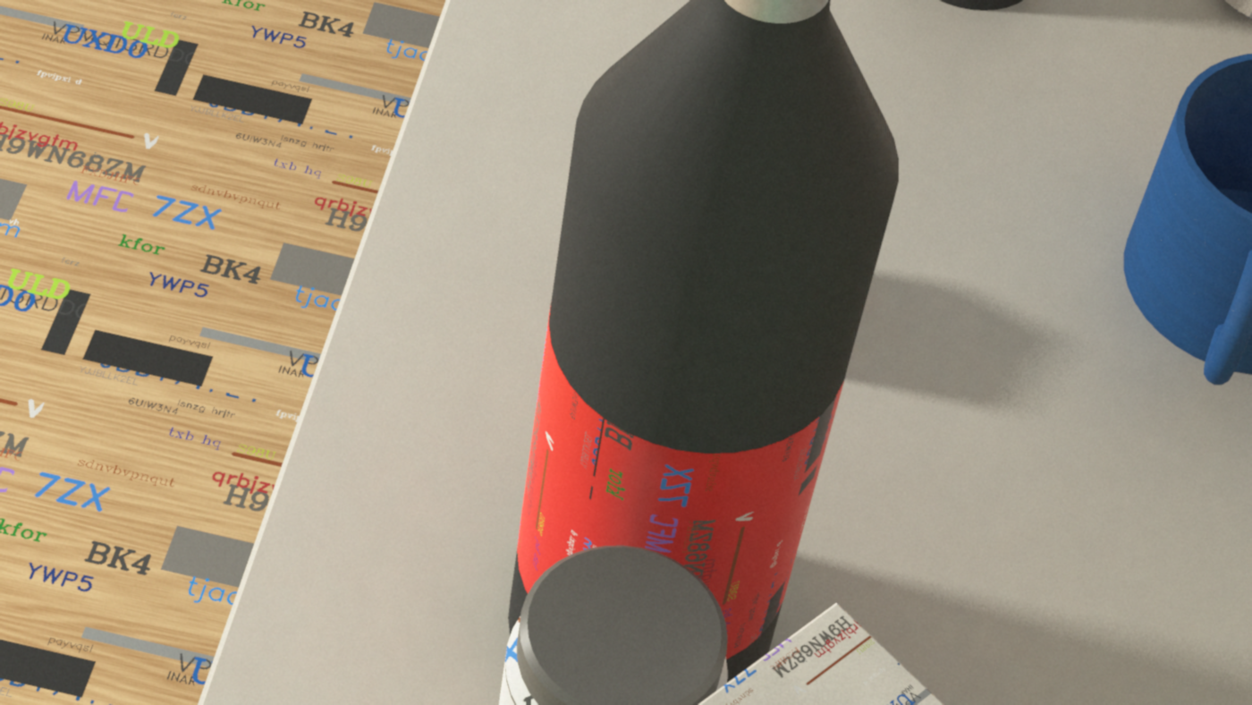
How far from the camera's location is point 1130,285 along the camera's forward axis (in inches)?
40.84

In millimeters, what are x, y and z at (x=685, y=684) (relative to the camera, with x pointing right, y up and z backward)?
(16, -90, -750)

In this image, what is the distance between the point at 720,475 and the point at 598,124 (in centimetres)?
11.5

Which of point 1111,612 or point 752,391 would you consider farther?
point 1111,612

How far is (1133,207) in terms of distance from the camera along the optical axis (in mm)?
1066

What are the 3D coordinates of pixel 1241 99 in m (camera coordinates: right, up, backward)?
(0.229, 0.094, -1.032)

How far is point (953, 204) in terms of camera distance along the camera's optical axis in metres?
1.057

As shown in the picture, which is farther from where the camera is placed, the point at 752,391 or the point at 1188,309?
the point at 1188,309

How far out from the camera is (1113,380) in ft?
3.317

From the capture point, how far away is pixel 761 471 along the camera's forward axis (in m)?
0.789

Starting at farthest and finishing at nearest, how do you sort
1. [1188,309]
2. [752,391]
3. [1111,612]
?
[1188,309] → [1111,612] → [752,391]

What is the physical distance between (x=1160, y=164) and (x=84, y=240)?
3.145 ft

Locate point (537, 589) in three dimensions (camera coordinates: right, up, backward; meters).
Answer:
(-0.025, -0.065, -0.764)

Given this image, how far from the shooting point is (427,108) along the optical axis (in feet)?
3.472

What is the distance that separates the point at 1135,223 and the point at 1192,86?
0.200 feet

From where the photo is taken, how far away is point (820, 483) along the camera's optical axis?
0.967m

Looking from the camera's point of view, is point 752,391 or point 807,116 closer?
point 807,116

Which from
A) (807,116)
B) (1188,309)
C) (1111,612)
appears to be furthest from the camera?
(1188,309)

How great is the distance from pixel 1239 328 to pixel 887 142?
0.870 feet

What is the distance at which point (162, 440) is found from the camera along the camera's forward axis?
67.03 inches

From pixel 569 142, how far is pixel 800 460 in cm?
28.8

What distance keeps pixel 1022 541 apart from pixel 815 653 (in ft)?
0.785

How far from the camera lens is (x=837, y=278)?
0.730m
